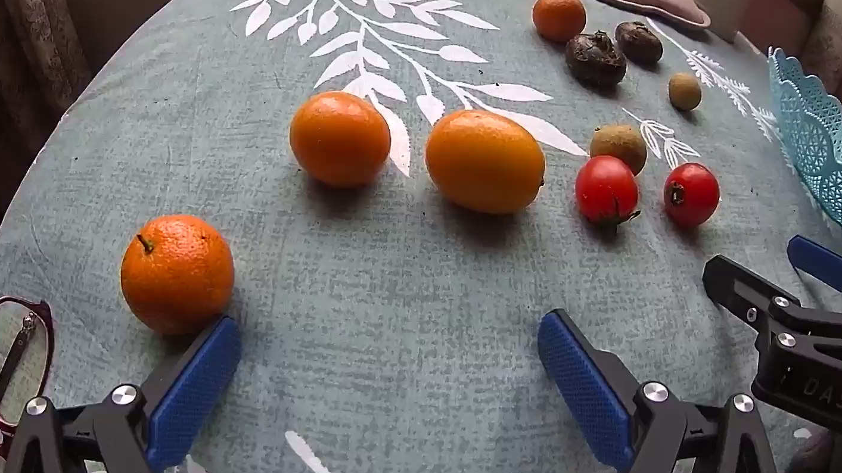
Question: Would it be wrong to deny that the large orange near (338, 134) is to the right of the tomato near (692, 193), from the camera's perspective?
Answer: no

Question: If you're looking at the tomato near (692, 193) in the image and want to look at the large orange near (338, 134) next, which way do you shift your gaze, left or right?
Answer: left

